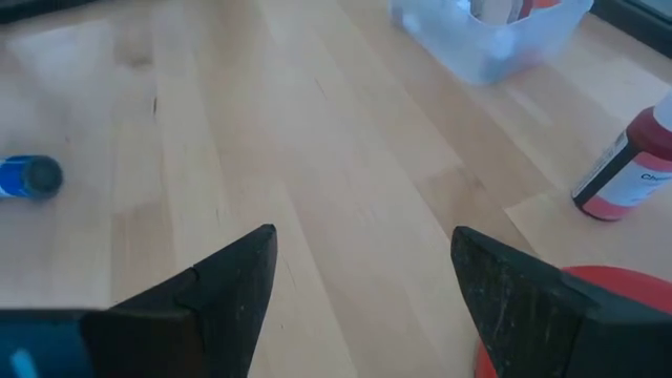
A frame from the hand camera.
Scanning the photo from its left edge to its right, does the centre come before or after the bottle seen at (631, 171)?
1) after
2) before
2
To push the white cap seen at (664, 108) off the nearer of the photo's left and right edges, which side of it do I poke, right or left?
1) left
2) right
1
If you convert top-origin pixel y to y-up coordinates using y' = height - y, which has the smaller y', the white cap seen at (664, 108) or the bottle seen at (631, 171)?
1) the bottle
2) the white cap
1
